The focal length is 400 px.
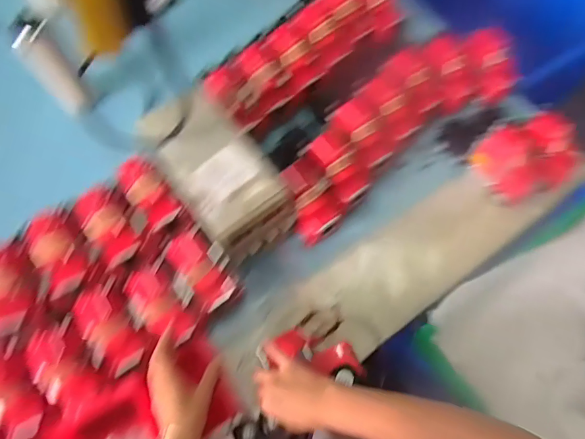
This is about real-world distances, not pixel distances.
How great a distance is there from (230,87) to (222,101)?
0.04 meters

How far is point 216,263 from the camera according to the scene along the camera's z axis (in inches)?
25.48

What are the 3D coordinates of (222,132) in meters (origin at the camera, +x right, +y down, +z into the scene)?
(-0.118, -0.147, 0.677)

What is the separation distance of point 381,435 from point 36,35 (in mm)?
827

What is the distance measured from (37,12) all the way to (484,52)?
0.82 meters

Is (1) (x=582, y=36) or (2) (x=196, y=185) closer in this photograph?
(2) (x=196, y=185)

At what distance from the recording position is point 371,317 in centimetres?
68.4

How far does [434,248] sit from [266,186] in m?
0.34

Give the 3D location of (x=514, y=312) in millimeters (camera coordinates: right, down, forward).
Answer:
(350, 146, 626)

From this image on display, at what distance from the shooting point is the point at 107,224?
25.04 inches

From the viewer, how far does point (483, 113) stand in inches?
31.85

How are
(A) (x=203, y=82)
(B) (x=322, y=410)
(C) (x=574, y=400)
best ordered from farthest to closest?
(A) (x=203, y=82) → (C) (x=574, y=400) → (B) (x=322, y=410)

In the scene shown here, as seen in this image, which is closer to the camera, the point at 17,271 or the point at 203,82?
the point at 17,271

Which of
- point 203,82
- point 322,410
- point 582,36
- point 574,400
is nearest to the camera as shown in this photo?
point 322,410

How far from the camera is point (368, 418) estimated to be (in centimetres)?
42.4

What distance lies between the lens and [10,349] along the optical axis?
1.974 ft

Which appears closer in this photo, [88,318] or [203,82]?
[88,318]

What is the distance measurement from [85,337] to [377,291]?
0.46 metres

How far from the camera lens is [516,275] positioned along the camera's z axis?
2.089ft

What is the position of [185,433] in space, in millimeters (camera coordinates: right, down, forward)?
(-128, 255, 491)

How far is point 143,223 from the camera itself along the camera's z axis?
0.66m

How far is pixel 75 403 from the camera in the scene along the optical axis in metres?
0.59

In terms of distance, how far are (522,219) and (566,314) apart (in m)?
0.18
